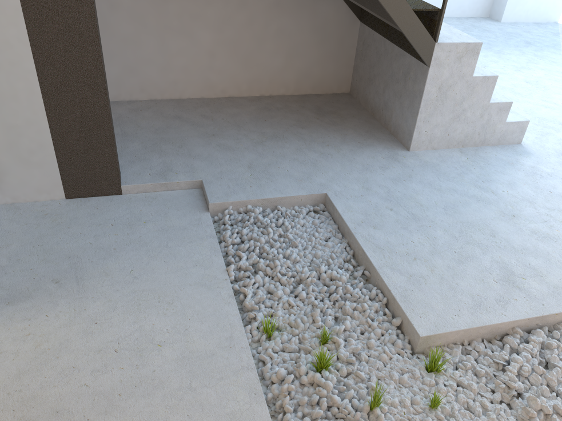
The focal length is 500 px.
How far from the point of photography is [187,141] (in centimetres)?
350

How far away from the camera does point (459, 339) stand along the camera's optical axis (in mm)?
2180

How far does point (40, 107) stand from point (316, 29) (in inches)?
91.6

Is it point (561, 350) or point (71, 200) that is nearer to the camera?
point (561, 350)

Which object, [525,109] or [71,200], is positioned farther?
[525,109]

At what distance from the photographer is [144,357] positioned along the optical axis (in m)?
1.98

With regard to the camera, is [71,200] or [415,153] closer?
[71,200]

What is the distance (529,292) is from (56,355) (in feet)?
6.99

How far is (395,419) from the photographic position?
1.83 meters

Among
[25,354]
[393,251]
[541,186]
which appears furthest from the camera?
[541,186]

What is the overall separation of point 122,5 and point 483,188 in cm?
276

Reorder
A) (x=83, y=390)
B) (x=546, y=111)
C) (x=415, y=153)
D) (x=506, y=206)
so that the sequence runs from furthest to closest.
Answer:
(x=546, y=111)
(x=415, y=153)
(x=506, y=206)
(x=83, y=390)

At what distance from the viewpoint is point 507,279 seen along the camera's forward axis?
2456 mm

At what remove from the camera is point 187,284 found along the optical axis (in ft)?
7.75

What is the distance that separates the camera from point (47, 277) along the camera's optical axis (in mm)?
2344

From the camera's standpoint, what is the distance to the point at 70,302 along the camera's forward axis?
221cm

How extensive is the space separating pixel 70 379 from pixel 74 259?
0.75 metres

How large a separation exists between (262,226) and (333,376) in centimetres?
109

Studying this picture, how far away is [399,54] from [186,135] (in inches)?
62.8

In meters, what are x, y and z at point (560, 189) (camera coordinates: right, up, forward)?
(1.81, 0.13, 3.28)

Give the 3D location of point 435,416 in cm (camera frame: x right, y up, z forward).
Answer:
(59, -78, 184)

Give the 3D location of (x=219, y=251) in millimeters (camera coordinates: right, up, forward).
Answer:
(-315, -212, 2593)

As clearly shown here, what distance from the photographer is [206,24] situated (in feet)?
12.8
